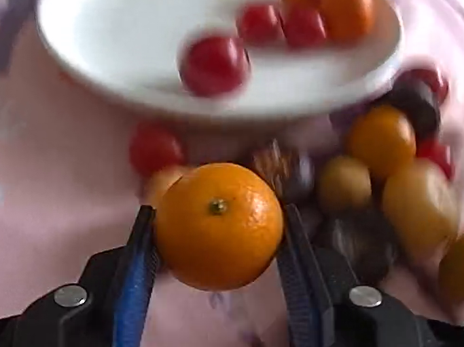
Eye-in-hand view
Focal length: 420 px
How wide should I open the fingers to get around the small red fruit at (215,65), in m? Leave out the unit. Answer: 0.038
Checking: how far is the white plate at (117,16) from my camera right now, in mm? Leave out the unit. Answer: 298
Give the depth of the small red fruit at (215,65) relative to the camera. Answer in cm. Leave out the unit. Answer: 21.5
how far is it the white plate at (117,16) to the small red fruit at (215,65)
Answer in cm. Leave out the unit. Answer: 12.0
